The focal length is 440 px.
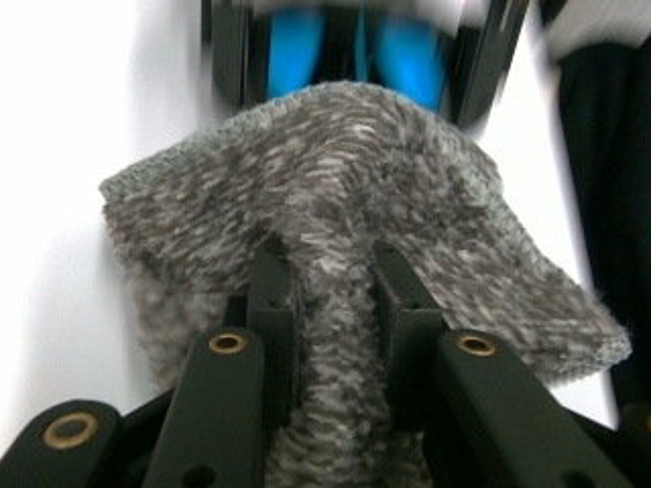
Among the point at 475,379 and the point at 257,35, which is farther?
the point at 257,35

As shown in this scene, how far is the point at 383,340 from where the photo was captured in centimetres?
8.1

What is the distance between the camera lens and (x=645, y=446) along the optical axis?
0.056 metres

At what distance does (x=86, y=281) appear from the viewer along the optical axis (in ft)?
0.437

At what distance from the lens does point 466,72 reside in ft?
0.443

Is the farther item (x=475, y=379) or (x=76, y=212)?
(x=76, y=212)

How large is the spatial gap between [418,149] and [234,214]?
41 mm

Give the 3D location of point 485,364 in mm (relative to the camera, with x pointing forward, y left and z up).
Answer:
(67, -23, -18)

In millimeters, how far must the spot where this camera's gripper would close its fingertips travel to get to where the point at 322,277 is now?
31

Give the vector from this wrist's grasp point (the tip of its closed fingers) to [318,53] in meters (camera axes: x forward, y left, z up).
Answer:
(0.024, 0.002, 0.067)

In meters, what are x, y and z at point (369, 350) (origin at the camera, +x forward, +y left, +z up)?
(0.082, -0.008, -0.019)

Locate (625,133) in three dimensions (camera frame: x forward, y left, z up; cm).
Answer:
(26.1, -16.6, 6.2)

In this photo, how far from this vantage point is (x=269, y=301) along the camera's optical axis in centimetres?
7.6

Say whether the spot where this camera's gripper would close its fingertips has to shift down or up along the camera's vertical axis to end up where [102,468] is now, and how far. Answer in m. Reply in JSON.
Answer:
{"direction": "down", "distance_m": 0.019}

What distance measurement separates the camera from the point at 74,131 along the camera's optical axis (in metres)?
0.143

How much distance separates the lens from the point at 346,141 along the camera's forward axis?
9.1 centimetres

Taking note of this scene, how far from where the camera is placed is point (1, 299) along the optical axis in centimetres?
12.7

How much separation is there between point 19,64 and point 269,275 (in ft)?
0.439

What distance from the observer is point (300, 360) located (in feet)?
0.264

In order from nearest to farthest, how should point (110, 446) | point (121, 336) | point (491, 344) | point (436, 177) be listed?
point (110, 446) → point (491, 344) → point (436, 177) → point (121, 336)

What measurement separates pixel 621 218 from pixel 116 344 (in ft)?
0.801

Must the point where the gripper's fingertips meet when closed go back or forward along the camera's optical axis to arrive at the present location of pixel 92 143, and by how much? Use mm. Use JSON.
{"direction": "forward", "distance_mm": 29}

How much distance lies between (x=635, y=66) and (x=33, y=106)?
0.332 m

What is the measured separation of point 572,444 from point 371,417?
33 millimetres

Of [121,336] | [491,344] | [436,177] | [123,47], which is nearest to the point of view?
[491,344]

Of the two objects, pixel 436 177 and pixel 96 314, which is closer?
pixel 436 177

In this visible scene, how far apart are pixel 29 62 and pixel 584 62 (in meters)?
0.323
